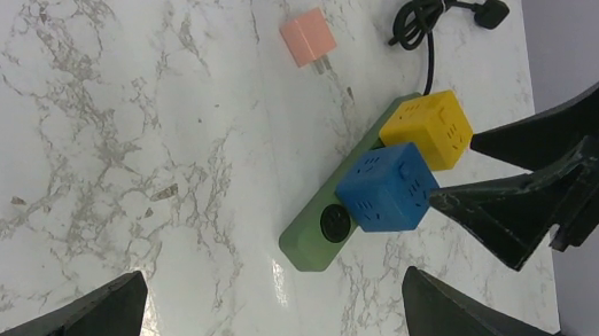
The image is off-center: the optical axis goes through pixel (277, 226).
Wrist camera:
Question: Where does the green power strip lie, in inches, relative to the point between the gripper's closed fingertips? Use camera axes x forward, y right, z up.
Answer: [10.6, 1.6, 0.4]

